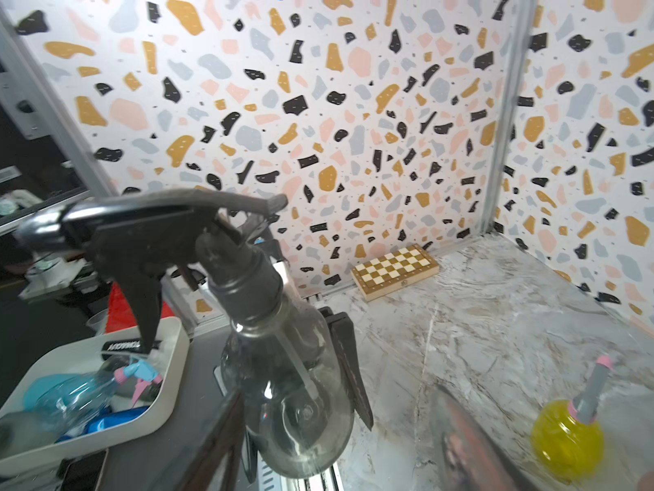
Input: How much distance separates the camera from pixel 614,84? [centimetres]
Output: It's 53 cm away.
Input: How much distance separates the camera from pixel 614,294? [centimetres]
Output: It's 63 cm away.
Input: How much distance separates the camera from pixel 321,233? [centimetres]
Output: It's 82 cm away.
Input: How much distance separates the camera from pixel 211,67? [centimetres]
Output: It's 56 cm away.
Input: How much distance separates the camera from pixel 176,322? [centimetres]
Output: It's 74 cm away.
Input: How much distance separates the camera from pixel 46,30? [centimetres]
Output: It's 47 cm away.
